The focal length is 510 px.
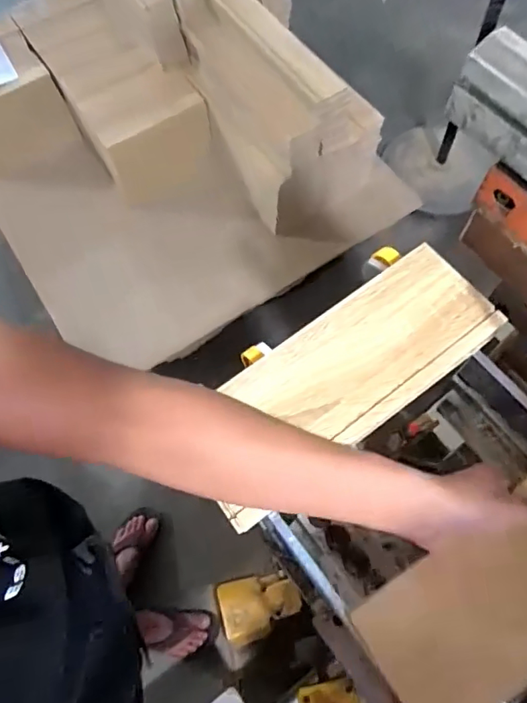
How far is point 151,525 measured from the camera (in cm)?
135.9

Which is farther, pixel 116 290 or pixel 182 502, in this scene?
pixel 116 290

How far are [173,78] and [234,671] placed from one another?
1.633 m

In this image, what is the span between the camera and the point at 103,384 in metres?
0.328

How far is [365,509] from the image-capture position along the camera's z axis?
0.388 meters

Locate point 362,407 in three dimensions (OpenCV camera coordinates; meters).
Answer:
(0.090, 0.051, 0.469)

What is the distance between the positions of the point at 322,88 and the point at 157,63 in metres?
0.493

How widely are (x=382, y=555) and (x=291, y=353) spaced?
0.851ft

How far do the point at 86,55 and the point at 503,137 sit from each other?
4.813ft

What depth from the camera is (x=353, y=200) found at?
1762mm

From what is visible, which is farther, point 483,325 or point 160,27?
point 160,27

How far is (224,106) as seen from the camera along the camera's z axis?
1600mm

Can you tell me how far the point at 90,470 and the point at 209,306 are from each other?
0.635 metres

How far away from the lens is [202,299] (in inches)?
67.56

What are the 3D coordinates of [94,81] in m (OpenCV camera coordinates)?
(-0.507, -0.811, 1.542)

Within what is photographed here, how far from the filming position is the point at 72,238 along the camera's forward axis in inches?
67.19

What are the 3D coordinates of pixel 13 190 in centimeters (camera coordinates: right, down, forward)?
(-82.1, -52.7, 168.4)

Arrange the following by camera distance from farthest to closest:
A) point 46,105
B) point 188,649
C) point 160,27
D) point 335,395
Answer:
point 46,105, point 160,27, point 188,649, point 335,395

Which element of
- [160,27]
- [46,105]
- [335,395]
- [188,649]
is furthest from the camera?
[46,105]

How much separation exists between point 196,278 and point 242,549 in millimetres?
857

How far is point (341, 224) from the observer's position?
1.808 meters

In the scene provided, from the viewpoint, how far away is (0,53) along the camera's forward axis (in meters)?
1.468

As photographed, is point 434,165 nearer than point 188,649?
No
